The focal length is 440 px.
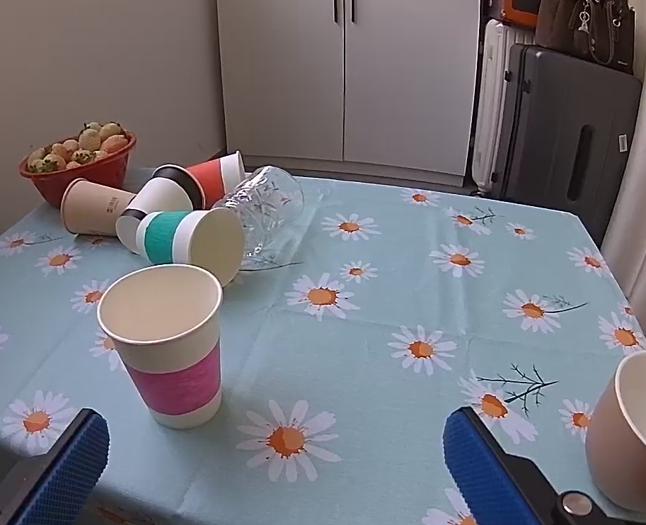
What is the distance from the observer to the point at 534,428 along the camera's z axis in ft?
0.882

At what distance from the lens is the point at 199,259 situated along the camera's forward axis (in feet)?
1.207

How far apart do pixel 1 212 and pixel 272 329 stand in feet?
2.504

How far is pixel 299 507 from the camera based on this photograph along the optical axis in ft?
0.730

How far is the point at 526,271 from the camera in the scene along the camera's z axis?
1.442ft

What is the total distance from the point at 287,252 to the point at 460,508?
1.012ft

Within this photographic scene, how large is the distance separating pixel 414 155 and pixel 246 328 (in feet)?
4.888

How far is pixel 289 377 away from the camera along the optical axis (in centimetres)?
31.0

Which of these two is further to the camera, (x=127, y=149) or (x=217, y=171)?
(x=127, y=149)

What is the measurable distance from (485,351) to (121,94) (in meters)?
1.187

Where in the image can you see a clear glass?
(267, 207)

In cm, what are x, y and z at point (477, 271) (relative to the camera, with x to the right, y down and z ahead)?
(16.2, 0.8, 43.5)

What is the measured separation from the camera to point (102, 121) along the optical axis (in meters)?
1.041

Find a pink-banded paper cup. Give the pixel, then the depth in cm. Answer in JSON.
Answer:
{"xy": [170, 354], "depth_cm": 21.8}

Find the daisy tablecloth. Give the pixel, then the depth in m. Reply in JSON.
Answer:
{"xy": [383, 322], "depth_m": 0.367}

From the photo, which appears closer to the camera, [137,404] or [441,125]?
[137,404]

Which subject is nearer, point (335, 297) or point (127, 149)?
point (335, 297)

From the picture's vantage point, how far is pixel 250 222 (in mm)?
417

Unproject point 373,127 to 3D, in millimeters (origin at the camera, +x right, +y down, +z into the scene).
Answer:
(209, -534, 1668)

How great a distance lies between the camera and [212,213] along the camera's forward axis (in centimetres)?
37.4
